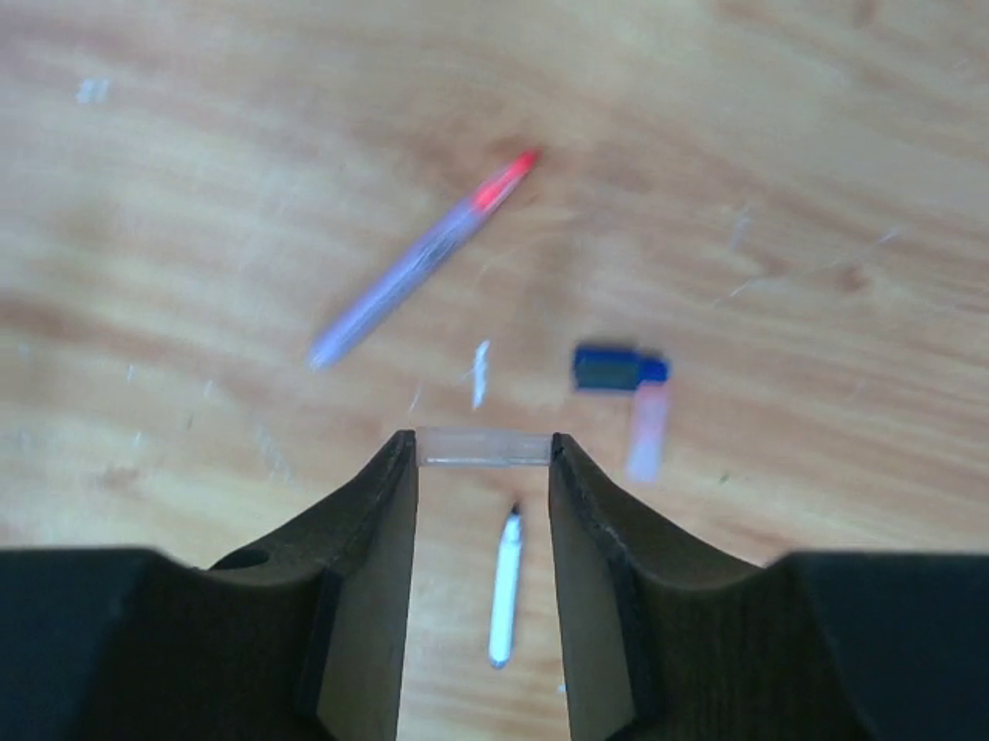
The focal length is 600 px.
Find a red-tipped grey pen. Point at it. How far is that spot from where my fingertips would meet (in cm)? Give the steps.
Where the fingertips would meet: at (464, 446), depth ~ 14.9 cm
Red-tipped grey pen: at (475, 209), depth ~ 19.2 cm
Forward = object depth - fingertip depth = 19.2 - 14.9 = 4.3 cm
Right of the fingertips ~ 0.2 cm
Down from the fingertips ~ -7.0 cm
Total distance = sqrt(forward**2 + right**2 + down**2) = sqrt(4.3**2 + 0.2**2 + (-7.0)**2) = 8.2 cm
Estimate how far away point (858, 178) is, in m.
0.195
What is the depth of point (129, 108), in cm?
18.9
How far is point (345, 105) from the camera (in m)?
0.188
